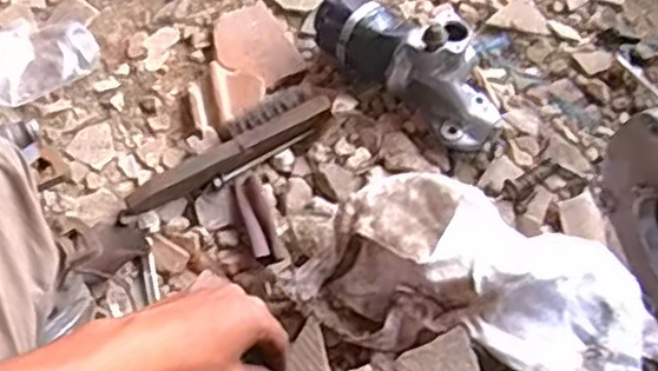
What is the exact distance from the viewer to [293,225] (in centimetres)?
75.4

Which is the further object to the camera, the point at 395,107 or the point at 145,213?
the point at 395,107

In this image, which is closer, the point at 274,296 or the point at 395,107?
the point at 274,296

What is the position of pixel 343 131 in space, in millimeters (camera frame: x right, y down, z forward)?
(16, -60, 819)

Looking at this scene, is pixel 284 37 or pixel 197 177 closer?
pixel 197 177

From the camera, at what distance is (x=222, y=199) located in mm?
771

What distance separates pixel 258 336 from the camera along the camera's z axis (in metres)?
0.491

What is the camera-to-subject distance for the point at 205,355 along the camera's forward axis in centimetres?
45.5

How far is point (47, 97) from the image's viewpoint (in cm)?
80.6

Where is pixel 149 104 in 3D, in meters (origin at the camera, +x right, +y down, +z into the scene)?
(-0.201, -0.091, 0.828)

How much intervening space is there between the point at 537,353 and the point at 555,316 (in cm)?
4.2

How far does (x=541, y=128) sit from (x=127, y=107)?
0.467 m

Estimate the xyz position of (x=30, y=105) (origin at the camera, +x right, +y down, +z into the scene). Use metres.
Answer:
(-0.321, -0.086, 0.794)

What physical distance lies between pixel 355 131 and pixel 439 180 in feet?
0.453

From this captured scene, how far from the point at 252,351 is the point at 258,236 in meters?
0.226

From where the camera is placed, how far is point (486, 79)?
0.860m

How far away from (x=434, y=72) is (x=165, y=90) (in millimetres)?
304

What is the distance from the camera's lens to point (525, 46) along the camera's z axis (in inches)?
34.94

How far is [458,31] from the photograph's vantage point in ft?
2.579

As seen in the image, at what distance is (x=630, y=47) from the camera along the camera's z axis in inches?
34.71

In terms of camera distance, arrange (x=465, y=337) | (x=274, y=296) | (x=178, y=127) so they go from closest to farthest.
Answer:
(x=465, y=337)
(x=274, y=296)
(x=178, y=127)

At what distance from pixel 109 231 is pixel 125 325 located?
316mm

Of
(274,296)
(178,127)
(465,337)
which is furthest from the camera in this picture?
(178,127)
